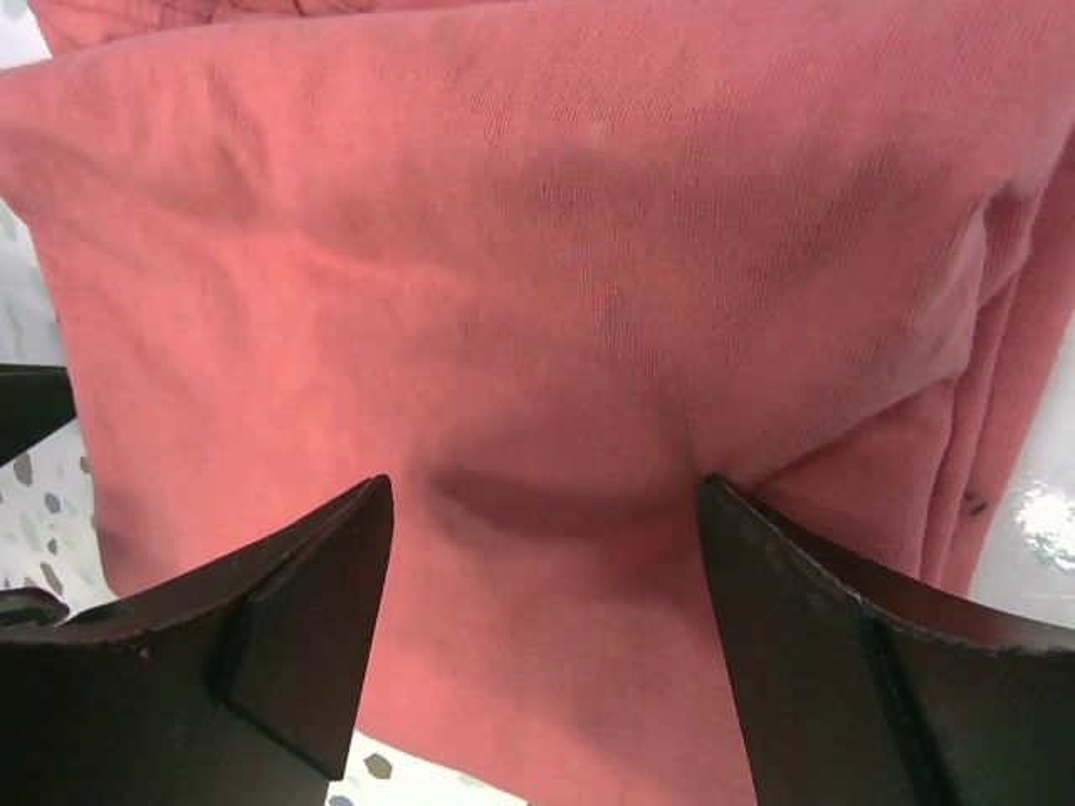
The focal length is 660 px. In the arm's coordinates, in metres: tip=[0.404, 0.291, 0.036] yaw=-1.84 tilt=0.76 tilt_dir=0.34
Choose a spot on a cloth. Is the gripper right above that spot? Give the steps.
Cloth: at (543, 261)
Where the gripper would land: (544, 492)
Error right in the image: about 0.004 m
Error up in the image: about 0.052 m
Image right, in the arm's axes = (cos(yaw), sin(yaw)) = (cos(-1.84), sin(-1.84)) = (-0.266, -0.964)
Image up, in the arm's axes = (-sin(yaw), cos(yaw)) = (0.964, -0.266)
Move = error right * image right + error up * image up = 0.004 * (-0.266, -0.964) + 0.052 * (0.964, -0.266) = (0.049, -0.018) m
Goal = tip + move = (0.404, 0.291) + (0.049, -0.018) = (0.453, 0.273) m
Length of the move = sqrt(0.049^2 + (-0.018)^2) = 0.052 m
Lined up (within 0.02 m)? 0.052 >= 0.02, so no
